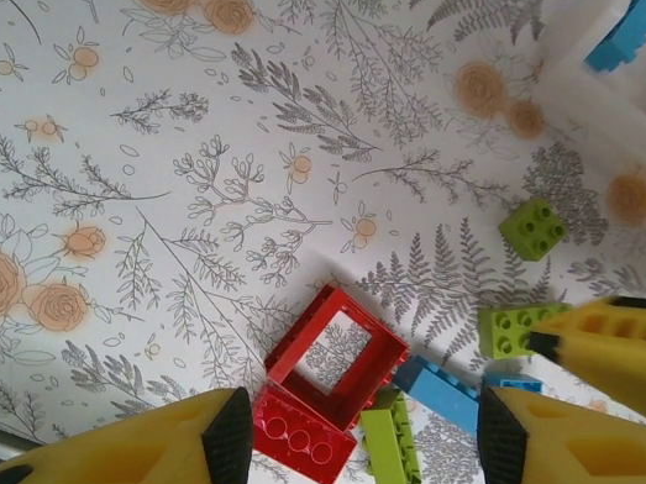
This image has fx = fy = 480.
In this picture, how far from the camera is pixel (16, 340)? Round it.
28 centimetres, roughly.
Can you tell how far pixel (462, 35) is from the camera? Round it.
I'd estimate 33 centimetres.
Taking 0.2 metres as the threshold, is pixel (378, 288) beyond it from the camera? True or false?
True.
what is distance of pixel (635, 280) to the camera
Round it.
The depth is 35 centimetres.
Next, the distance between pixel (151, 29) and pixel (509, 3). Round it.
~25 centimetres
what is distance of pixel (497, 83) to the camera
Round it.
Looks like 33 centimetres.
